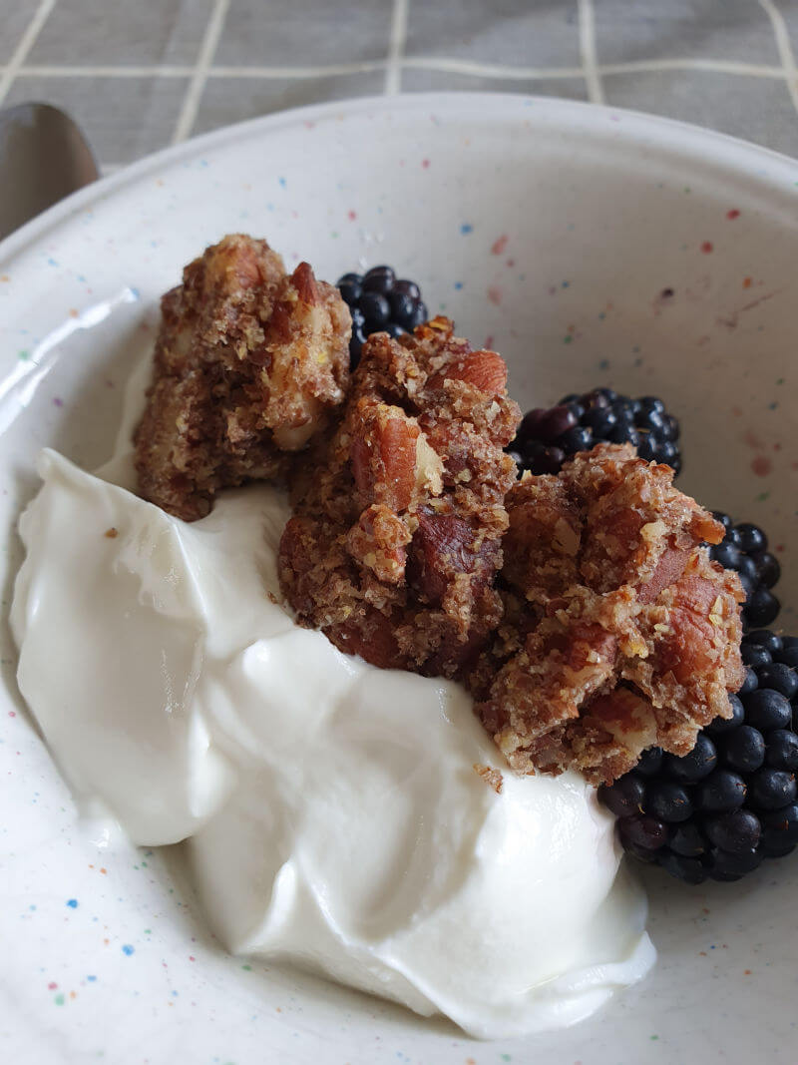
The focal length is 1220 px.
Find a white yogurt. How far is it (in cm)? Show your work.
Position in the image: (309, 767)
Edges: (22, 533), (597, 1006)
Size in the image = sqrt((597 - 22)^2 + (1006 - 533)^2) = 745 px
Actual size ≈ 8.7 cm
Depth = focal length * actual size / size in the image = 1220 * 8.7 / 745 = 14.2 cm
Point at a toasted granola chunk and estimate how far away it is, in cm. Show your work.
Position in the image: (408, 506)
Edges: (379, 663), (443, 317)
Size in the image = sqrt((443 - 379)^2 + (663 - 317)^2) = 352 px
Actual size ≈ 4.1 cm
Depth = focal length * actual size / size in the image = 1220 * 4.1 / 352 = 14.2 cm
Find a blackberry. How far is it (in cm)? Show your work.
Position in the image: (595, 427)
Edges: (510, 444), (678, 423)
Size in the image = sqrt((678 - 510)^2 + (444 - 423)^2) = 169 px
Actual size ≈ 2.4 cm
Depth = focal length * actual size / size in the image = 1220 * 2.4 / 169 = 17.3 cm
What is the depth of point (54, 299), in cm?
17.2
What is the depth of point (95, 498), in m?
0.16
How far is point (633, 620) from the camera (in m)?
0.14
